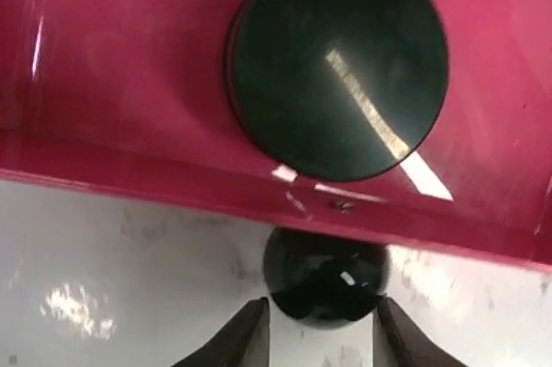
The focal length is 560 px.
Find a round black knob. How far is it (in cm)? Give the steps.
Position in the image: (326, 281)
Endpoints: (264, 271), (381, 291)
Apparent size = √((381 - 264)² + (291 - 271)²) = 119 px
Real size ≈ 3.0 cm
Depth = focal length · real size / apparent size = 560 · 3.0 / 119 = 14.1 cm
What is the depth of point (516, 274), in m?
0.182
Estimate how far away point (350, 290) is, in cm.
13.8
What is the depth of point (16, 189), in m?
0.136
